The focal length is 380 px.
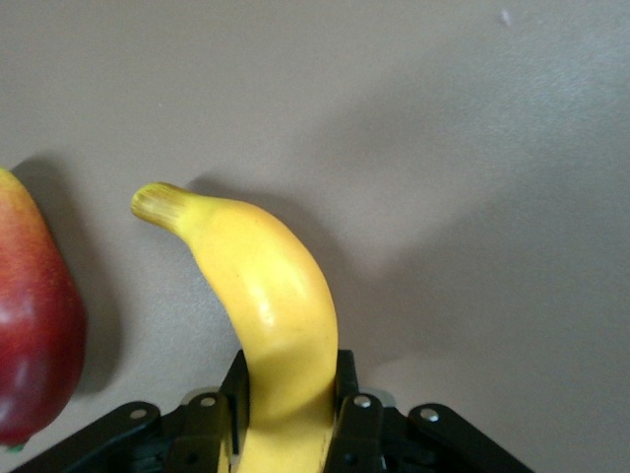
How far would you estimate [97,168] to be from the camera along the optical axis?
18.5 cm

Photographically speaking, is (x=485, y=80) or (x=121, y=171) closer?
(x=485, y=80)

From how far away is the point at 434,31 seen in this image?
0.536 feet

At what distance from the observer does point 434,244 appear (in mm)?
170

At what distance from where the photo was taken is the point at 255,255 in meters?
0.140

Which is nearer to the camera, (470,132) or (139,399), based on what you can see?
(470,132)

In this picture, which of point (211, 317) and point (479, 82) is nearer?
point (479, 82)

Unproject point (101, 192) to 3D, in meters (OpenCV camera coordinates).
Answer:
(-0.106, -0.024, 0.186)

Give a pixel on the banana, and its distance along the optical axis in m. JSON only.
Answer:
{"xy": [260, 296], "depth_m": 0.137}

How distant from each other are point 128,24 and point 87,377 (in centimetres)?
17.6

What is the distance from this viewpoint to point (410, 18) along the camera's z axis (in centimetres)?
16.4

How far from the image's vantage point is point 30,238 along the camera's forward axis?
160 millimetres

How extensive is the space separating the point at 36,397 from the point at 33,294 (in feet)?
0.140

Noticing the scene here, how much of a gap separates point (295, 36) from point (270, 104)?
0.105 ft

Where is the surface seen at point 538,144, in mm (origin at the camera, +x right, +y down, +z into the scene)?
(94, -41, 162)

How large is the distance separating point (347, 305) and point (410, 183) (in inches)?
2.45

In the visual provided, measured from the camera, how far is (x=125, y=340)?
190mm

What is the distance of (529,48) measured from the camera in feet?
0.523
